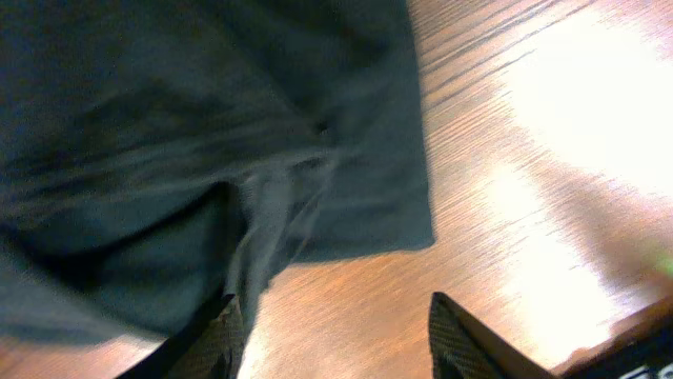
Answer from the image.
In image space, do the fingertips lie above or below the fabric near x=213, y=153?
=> below
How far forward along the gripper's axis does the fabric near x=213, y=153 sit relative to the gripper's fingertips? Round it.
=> approximately 9 centimeters
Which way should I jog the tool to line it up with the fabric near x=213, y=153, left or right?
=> left
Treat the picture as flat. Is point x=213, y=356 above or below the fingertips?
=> below
